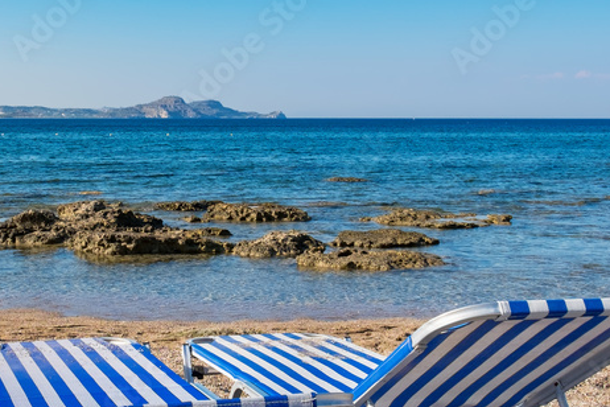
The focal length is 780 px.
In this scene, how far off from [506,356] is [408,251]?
442 inches

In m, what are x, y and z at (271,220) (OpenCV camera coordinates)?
(-0.89, 0.43, 20.26)

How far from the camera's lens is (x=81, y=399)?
3416 mm

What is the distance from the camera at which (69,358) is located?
13.7 feet

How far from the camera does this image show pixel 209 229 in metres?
17.7

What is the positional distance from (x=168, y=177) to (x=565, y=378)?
3174 centimetres

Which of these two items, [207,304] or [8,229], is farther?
[8,229]

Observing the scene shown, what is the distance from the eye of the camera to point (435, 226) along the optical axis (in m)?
19.4

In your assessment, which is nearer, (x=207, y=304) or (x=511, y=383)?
(x=511, y=383)

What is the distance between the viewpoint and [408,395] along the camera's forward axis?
3.75 m

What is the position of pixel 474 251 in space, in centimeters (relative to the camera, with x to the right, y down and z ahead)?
(324, 97, 1606)

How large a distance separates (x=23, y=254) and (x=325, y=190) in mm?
16470

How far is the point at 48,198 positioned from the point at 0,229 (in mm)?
9420

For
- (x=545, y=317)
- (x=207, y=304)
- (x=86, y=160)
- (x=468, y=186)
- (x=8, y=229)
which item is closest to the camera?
(x=545, y=317)

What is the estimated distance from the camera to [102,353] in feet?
14.2

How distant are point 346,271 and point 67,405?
9.98m

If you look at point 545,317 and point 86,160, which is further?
point 86,160

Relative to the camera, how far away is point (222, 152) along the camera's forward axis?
5567 cm

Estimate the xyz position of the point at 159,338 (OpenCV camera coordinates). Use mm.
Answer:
(-1519, 1417, 7984)

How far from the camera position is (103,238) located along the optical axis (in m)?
14.7

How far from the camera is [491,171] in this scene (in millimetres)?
41820

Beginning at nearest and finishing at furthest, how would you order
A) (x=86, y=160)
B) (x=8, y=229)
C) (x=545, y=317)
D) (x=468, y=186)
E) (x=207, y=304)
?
(x=545, y=317)
(x=207, y=304)
(x=8, y=229)
(x=468, y=186)
(x=86, y=160)

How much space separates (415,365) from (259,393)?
835 mm
